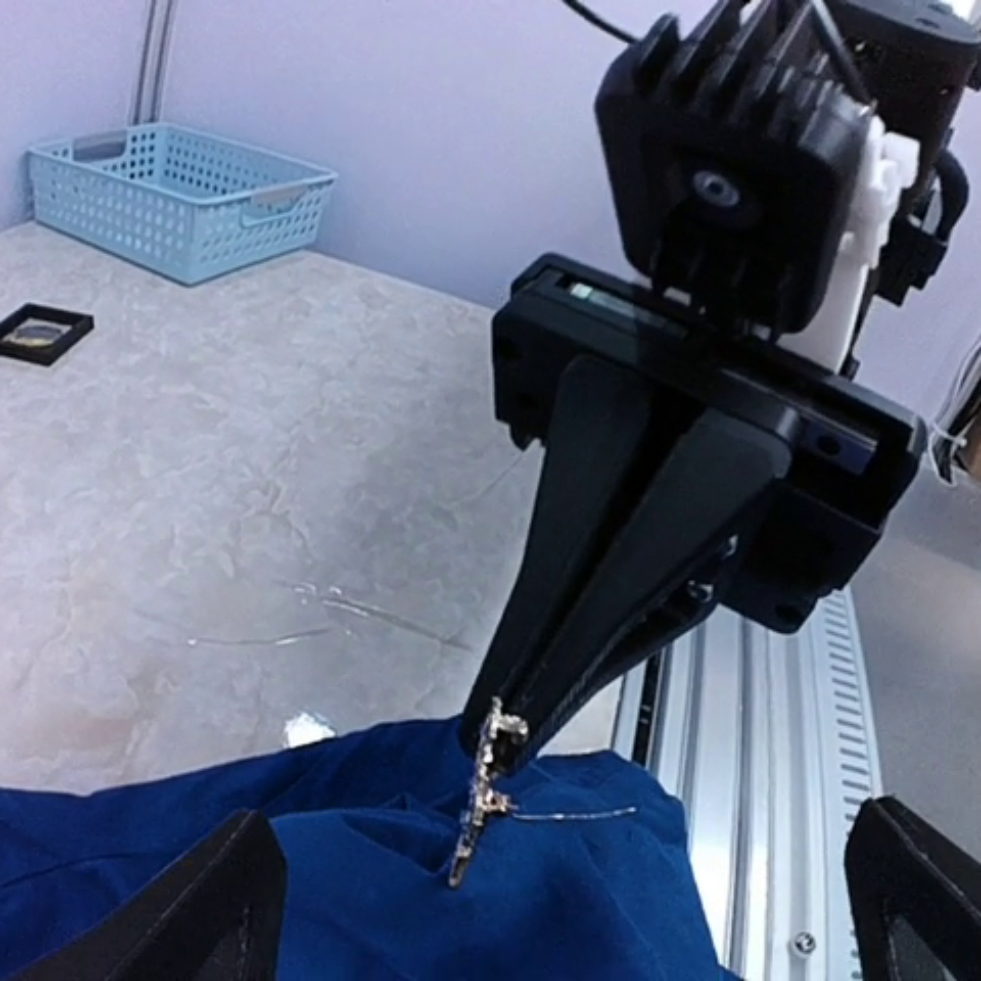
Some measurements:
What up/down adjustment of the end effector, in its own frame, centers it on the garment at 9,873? Down by 10.3 centimetres
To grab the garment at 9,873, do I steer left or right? Left
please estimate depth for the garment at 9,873 16.8 centimetres
